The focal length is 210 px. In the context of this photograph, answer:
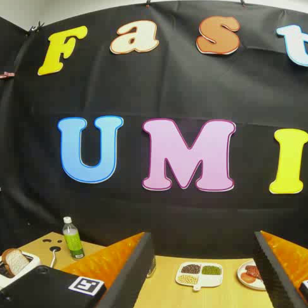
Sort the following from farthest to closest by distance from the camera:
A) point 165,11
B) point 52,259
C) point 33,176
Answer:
point 33,176
point 165,11
point 52,259

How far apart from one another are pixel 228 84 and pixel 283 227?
731 millimetres

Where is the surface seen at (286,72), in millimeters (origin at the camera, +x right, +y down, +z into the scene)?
(531, -401, 680)

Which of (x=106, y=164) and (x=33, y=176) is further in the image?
(x=33, y=176)

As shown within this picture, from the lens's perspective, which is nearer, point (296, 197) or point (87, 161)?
point (296, 197)

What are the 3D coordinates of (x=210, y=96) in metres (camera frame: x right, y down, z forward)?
(0.210, -0.258, 0.754)

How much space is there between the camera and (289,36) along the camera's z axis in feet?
2.155

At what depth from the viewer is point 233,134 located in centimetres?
74.0

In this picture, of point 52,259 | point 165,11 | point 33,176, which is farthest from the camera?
point 33,176

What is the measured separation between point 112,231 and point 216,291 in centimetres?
52.9

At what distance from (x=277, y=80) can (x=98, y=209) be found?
39.22 inches

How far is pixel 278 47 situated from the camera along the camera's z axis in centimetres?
67.8

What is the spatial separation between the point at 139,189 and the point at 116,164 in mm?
149

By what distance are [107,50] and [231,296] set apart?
3.912ft

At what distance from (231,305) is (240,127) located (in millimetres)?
711

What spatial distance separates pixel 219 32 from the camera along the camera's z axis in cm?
73.2

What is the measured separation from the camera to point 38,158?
0.952m

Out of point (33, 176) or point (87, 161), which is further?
point (33, 176)

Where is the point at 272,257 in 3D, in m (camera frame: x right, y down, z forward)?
(0.063, 0.070, 0.091)

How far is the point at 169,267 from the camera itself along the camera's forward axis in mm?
669

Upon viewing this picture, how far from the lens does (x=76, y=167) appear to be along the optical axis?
89.4cm

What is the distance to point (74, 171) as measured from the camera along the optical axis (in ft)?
2.943

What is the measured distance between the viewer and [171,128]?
0.787 meters
